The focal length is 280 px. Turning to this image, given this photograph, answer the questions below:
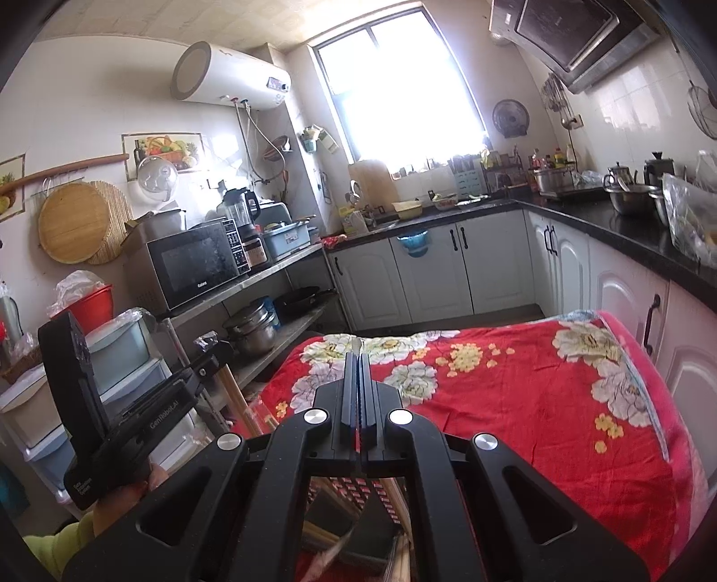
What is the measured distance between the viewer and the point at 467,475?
6.1cm

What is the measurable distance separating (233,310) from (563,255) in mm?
1649

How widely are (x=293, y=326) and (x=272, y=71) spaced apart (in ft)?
5.86

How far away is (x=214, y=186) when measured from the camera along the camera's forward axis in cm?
145.4

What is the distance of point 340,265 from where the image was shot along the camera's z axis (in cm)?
180.7

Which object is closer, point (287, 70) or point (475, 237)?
point (475, 237)

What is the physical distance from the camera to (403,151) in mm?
1975

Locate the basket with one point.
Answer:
(359, 506)

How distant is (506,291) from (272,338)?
134.3 cm

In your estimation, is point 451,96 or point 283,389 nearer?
point 283,389

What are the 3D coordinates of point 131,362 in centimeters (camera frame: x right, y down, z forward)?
(-73.3, 22.3, 65.4)

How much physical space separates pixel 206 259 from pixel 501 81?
7.448 feet

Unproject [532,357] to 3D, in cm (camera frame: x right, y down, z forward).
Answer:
(30.9, 11.0, 40.2)

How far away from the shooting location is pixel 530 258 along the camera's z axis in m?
1.35

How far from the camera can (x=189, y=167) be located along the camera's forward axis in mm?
1275

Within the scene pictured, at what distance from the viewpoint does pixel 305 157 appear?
192.7cm

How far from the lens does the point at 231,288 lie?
3.449ft

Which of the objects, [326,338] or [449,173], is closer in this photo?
[326,338]
